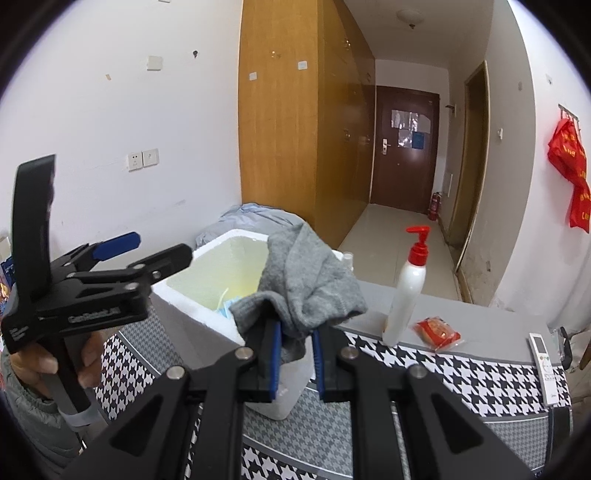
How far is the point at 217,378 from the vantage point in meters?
0.064

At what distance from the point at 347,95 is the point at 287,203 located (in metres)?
1.136

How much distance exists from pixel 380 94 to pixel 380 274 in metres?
2.922

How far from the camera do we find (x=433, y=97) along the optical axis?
2.401 m

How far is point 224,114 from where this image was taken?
1233 mm

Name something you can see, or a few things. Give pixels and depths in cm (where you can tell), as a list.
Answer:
- grey sock [303,280]: 11.3 cm
- foam box [192,295]

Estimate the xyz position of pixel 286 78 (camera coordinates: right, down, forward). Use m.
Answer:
(-0.057, -1.068, 1.098)

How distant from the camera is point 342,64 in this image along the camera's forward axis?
1.328 metres

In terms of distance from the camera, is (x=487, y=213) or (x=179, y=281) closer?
(x=179, y=281)

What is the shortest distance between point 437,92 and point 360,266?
308.9cm

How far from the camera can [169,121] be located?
91.1 cm

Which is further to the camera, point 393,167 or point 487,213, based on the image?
point 393,167

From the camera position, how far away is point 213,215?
1.419m

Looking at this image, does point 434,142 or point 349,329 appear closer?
point 349,329

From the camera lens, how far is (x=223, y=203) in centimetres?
148.4

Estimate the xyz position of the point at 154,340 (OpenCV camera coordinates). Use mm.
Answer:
(-254, 161, 328)

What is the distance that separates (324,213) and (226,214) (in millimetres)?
704

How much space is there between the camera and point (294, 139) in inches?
50.31
